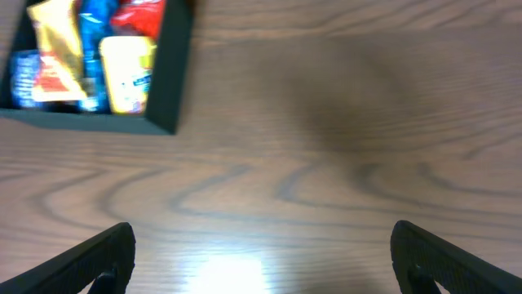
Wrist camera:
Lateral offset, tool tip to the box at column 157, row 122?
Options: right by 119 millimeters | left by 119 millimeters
left by 119 millimeters
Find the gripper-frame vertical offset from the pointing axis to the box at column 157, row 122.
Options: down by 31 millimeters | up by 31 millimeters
down by 31 millimeters
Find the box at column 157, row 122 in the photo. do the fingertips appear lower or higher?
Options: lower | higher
lower
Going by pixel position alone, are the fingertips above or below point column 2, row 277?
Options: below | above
above
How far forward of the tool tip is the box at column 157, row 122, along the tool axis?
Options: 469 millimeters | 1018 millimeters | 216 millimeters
216 millimeters
